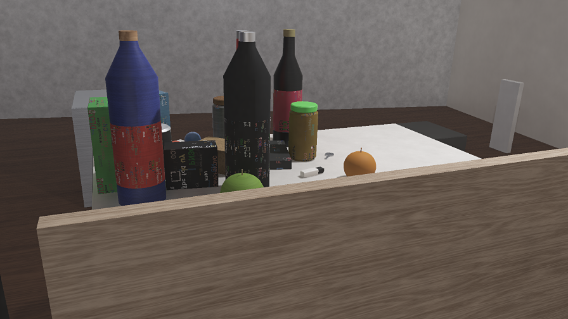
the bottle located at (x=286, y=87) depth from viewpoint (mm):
1142
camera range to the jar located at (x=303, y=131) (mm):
1054
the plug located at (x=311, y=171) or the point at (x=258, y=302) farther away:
plug located at (x=311, y=171)
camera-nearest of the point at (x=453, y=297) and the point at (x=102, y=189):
point at (x=453, y=297)
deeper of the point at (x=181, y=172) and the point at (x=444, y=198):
point at (x=181, y=172)
